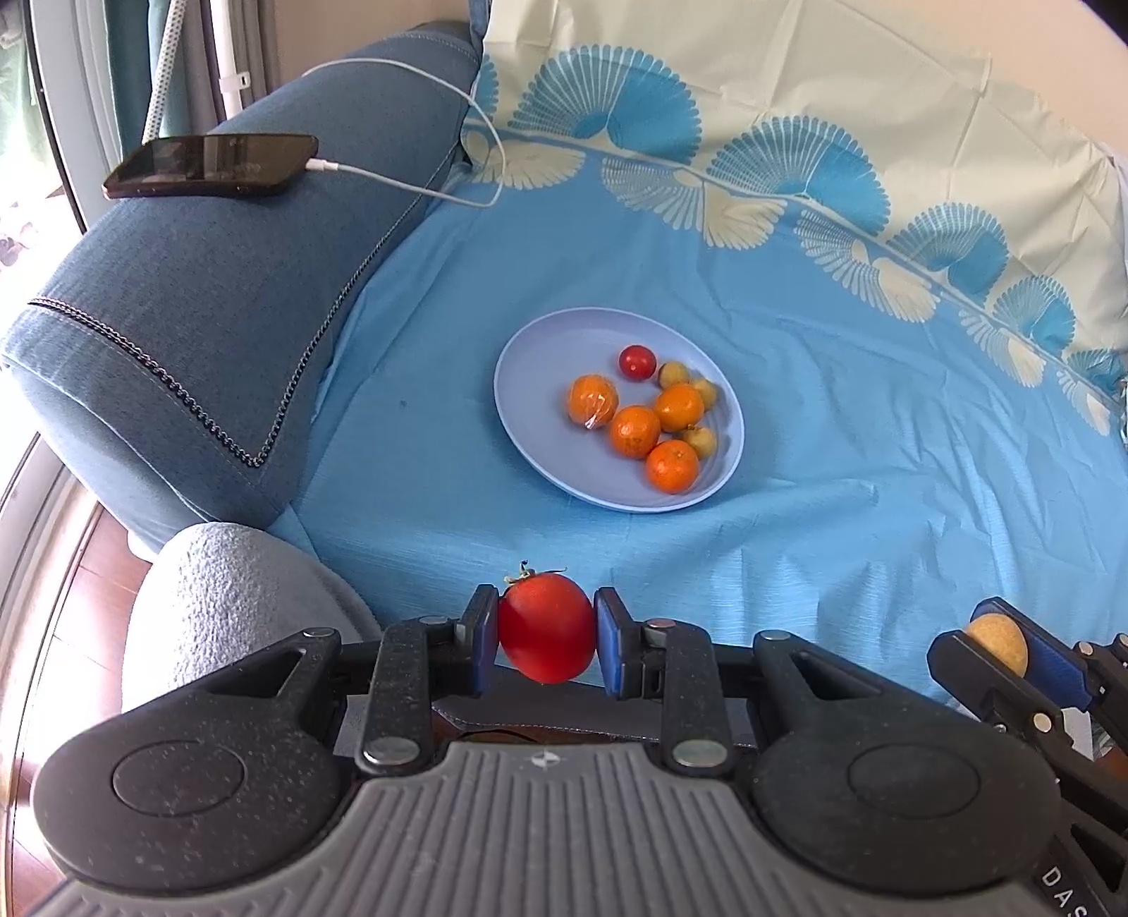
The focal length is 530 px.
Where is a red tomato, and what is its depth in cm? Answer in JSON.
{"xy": [547, 626], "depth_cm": 13.2}
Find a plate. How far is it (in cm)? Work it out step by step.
Pixel: (536, 396)
Endpoints: (494, 369), (742, 451)
Size in pixels = √((742 − 494)² + (451 − 369)²) = 261 px
True size ≈ 19.6 cm
Depth = focal length × true size / size in pixels = 530 × 19.6 / 261 = 39.8 cm
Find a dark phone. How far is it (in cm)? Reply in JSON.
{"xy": [212, 166], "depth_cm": 25.5}
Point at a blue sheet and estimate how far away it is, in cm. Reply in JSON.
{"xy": [847, 459], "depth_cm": 42.1}
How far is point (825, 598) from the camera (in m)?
0.34
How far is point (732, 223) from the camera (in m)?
0.60
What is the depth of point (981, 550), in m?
0.39
